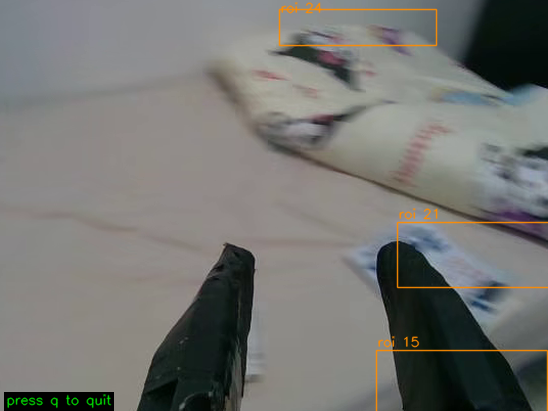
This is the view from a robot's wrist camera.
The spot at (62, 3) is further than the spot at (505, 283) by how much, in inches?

I'd say 11.9 inches.

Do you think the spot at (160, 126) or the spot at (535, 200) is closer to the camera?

That would be the spot at (535, 200).

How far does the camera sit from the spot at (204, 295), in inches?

About 3.2 inches from the camera.

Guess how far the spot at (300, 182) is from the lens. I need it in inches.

Estimated at 31.3 inches.

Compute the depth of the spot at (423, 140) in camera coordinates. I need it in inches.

Close to 29.7 inches.

